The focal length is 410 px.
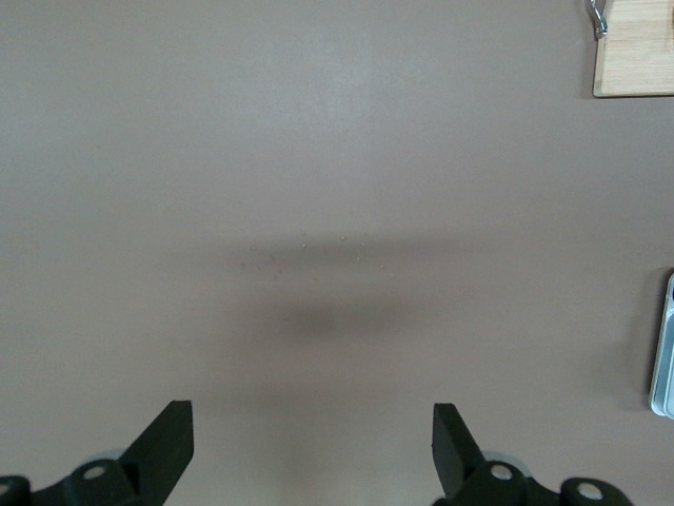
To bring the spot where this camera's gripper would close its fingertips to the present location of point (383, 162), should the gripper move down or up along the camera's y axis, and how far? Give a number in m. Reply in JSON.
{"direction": "up", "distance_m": 0.171}

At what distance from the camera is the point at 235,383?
0.548 m

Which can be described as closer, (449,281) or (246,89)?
(246,89)

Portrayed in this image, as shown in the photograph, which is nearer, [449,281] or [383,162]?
[383,162]

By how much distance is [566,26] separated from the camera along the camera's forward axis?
434 millimetres

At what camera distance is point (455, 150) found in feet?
1.536

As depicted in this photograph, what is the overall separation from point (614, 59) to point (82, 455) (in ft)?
2.761

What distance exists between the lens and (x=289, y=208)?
0.485 m

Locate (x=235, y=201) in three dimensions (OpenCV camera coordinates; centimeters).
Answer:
(-12.4, -6.6, 48.3)

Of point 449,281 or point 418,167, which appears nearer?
point 418,167

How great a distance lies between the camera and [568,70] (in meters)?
0.445

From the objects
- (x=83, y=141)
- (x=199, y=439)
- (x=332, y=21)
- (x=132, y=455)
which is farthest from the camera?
(x=199, y=439)

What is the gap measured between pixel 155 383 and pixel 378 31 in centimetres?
51.6

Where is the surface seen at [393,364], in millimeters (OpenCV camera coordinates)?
(70, 141, 542)

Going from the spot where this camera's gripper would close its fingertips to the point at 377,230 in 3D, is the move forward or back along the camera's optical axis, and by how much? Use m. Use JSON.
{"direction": "forward", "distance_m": 0.329}

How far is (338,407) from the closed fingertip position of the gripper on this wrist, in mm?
420

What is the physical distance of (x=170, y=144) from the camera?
0.465 meters

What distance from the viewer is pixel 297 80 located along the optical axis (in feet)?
1.467

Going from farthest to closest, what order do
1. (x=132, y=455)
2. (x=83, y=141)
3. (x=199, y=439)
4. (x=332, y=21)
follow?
(x=199, y=439) > (x=83, y=141) > (x=332, y=21) > (x=132, y=455)

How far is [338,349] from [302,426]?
0.129 m

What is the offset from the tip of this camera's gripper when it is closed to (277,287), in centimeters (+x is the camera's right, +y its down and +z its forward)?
(-6.8, -2.5, 34.8)

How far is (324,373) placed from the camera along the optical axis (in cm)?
54.5

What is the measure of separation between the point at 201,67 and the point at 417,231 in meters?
0.305

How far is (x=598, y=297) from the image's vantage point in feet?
1.701

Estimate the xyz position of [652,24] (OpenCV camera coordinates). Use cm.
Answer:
(32.8, -24.4, 42.7)

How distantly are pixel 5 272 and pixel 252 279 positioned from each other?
30.7 centimetres

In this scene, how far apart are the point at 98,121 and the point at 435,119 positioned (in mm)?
381
